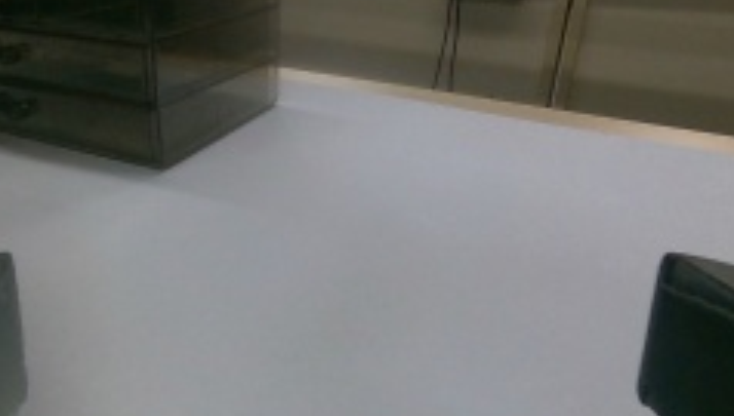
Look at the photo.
- Please report the distance between the lens and the box seen at x=81, y=50. Tell me briefly.
- About 341 mm from the camera.
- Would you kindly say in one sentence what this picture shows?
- The picture shows a gripper's view over a nearly empty pale tabletop with a dark, see-through drawer unit in the upper left corner.
- The box seen at x=81, y=50 from the spot at pixel x=263, y=340, distance? Answer in a sentence.
- They're about 206 mm apart.
- The spot at pixel x=337, y=208 — depth? Tell me briefly.
- Maybe 326 mm.
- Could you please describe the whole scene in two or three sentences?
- A mostly bare, pale white-grey surface with a light tan edge fills most of the view. A dark, semi-transparent set of stacked drawers stands at the upper left, and thin dark cables hang in front of a beige-brown background at the top. Dark gripper fingers are partly visible at the lower left and lower right edges.
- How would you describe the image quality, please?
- Soft, slightly blurry and rather dim
- Compared with the spot at pixel x=84, y=60, is the spot at pixel x=346, y=23 farther from the camera? Reply YES or NO.
- YES
